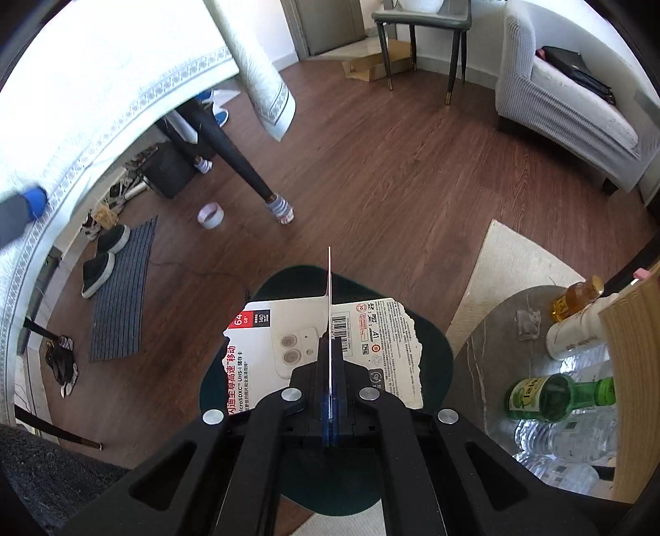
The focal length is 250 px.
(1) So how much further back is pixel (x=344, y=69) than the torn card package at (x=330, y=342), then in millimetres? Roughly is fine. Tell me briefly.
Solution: Approximately 989 mm.
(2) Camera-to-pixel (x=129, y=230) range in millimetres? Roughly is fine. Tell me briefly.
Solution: Pixel (x=129, y=230) sits about 855 mm away.
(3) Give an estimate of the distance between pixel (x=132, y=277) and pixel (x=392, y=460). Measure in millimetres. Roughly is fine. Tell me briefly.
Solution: That's roughly 1020 mm.
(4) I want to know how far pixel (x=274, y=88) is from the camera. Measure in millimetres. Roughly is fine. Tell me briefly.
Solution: About 313 mm from the camera.
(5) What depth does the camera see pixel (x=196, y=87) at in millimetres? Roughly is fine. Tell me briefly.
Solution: 238 mm from the camera.
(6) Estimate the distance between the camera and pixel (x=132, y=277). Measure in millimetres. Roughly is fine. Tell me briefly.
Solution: Estimated at 737 mm.
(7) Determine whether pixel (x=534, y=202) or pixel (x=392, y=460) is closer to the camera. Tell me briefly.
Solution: Should be pixel (x=392, y=460).
